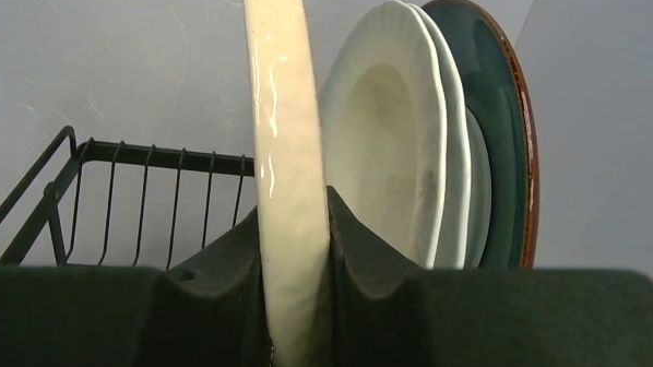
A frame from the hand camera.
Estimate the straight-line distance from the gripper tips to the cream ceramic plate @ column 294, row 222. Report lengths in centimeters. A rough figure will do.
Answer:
approx 6 cm
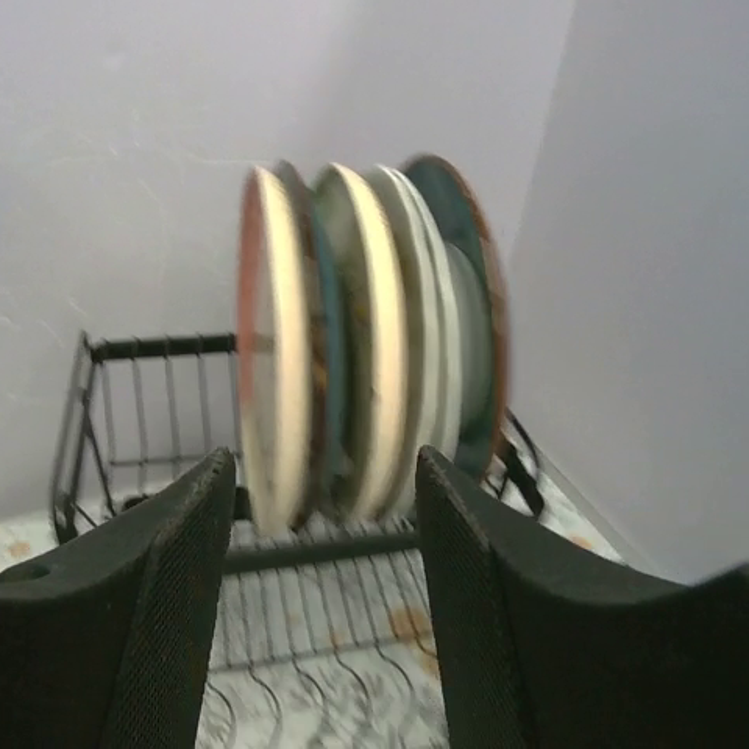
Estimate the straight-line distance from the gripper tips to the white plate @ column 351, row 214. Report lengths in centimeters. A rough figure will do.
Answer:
approx 18 cm
